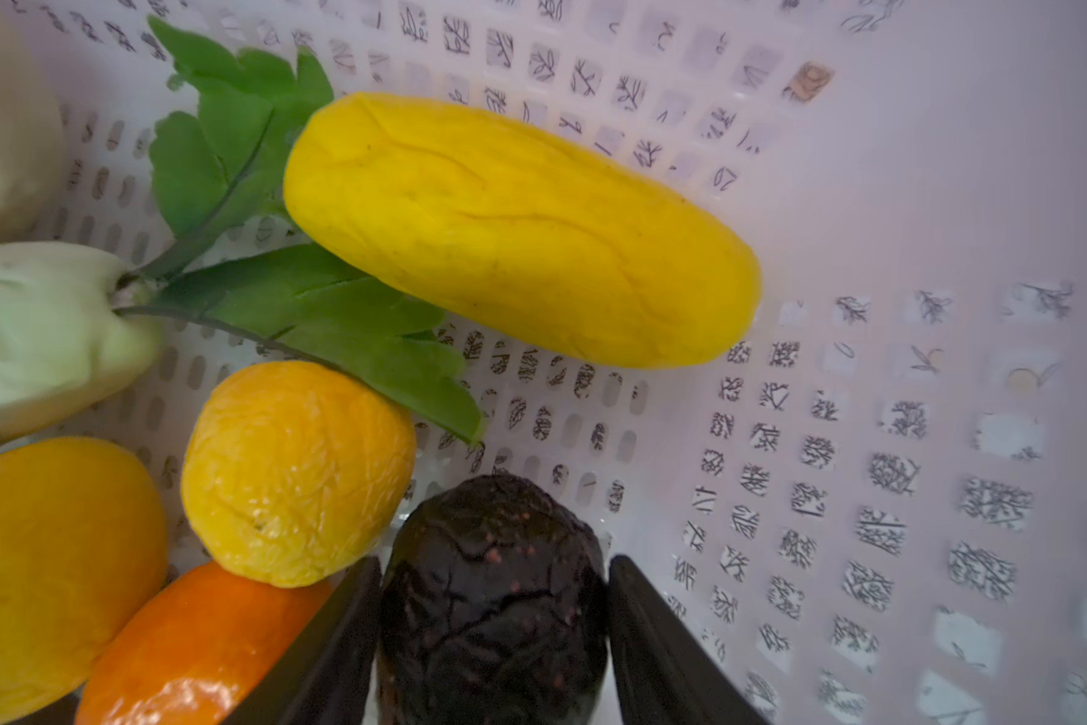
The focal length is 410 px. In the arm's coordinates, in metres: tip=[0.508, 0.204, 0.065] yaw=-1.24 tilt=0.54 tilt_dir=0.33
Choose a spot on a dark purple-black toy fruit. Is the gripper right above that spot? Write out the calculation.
Dark purple-black toy fruit: pixel (494, 596)
Spot straight below the gripper: (489, 582)
Gap right in the image ≈ 0.001 m
Gap up in the image ≈ 0.006 m (as if seen from straight overhead; perspective puts the point's pixel below the landing spot)
Image right, in the arm's axes = (cos(yaw), sin(yaw)) = (cos(-1.24), sin(-1.24)) = (0.325, -0.946)
Image up, in the arm's axes = (-sin(yaw), cos(yaw)) = (0.946, 0.325)
Move = gap right × image right + gap up × image up = 0.001 × (0.325, -0.946) + 0.006 × (0.946, 0.325) = (0.006, 0.001) m
New position = tip + move = (0.508, 0.204) + (0.006, 0.001) = (0.514, 0.205) m
Length of the move = √(0.006² + 0.001²) = 0.006 m
Lined up (within 0.02 m)? 0.006 < 0.02, so yes
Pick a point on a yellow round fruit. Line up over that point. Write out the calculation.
Yellow round fruit: pixel (299, 466)
Spot straight below the gripper: (489, 582)
Gap right in the image ≈ -0.043 m
Gap up in the image ≈ 0.025 m
Image right, in the arm's axes = (cos(yaw), sin(yaw)) = (cos(-1.24), sin(-1.24)) = (0.325, -0.946)
Image up, in the arm's axes = (-sin(yaw), cos(yaw)) = (0.946, 0.325)
Move = gap right × image right + gap up × image up = -0.043 × (0.325, -0.946) + 0.025 × (0.946, 0.325) = (0.010, 0.049) m
New position = tip + move = (0.508, 0.204) + (0.010, 0.049) = (0.518, 0.253) m
Length of the move = √(0.010² + 0.049²) = 0.050 m
Lined up before moving (within 0.02 m)? 0.050 ≥ 0.02, so no
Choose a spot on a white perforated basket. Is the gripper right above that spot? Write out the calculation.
White perforated basket: pixel (836, 486)
Spot straight below the gripper: (489, 582)
Gap right in the image ≈ 0.074 m
Gap up in the image ≈ 0.022 m
Image right, in the arm's axes = (cos(yaw), sin(yaw)) = (cos(-1.24), sin(-1.24)) = (0.325, -0.946)
Image up, in the arm's axes = (-sin(yaw), cos(yaw)) = (0.946, 0.325)
Move = gap right × image right + gap up × image up = 0.074 × (0.325, -0.946) + 0.022 × (0.946, 0.325) = (0.045, -0.063) m
New position = tip + move = (0.508, 0.204) + (0.045, -0.063) = (0.553, 0.141) m
Length of the move = √(0.045² + (-0.063)²) = 0.077 m
Lined up (within 0.02 m)? 0.077 ≥ 0.02, so no
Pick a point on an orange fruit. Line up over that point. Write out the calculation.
Orange fruit: pixel (201, 644)
Spot straight below the gripper: (489, 582)
Gap right in the image ≈ -0.067 m
Gap up in the image ≈ -0.013 m
Image right, in the arm's axes = (cos(yaw), sin(yaw)) = (cos(-1.24), sin(-1.24)) = (0.325, -0.946)
Image up, in the arm's axes = (-sin(yaw), cos(yaw)) = (0.946, 0.325)
Move = gap right × image right + gap up × image up = -0.067 × (0.325, -0.946) + (-0.013) × (0.946, 0.325) = (-0.034, 0.059) m
New position = tip + move = (0.508, 0.204) + (-0.034, 0.059) = (0.474, 0.263) m
Length of the move = √((-0.034)² + 0.059²) = 0.068 m
Lined up before moving (within 0.02 m)? 0.068 ≥ 0.02, so no
